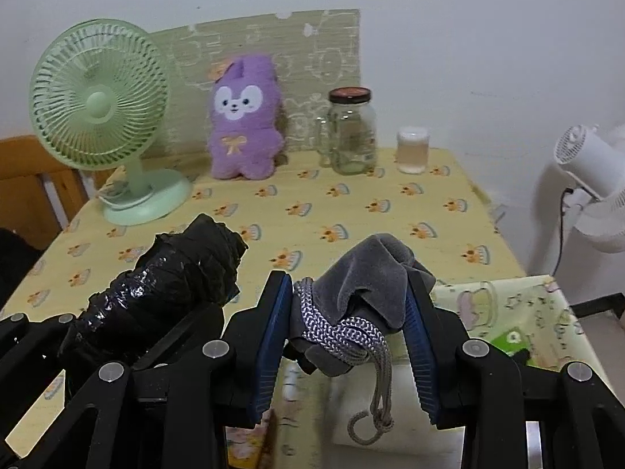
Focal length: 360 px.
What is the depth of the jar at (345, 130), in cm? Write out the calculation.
Physical span ≈ 14.9 cm
Edge pixels: (344, 87), (347, 174)
Span in the image = √((347 - 344)² + (174 - 87)²) = 87 px
Depth = focal length · physical span / span in the image = 360 · 14.9 / 87 = 61.7 cm
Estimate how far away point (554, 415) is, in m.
0.06
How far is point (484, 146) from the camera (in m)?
0.72
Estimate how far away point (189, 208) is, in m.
0.53
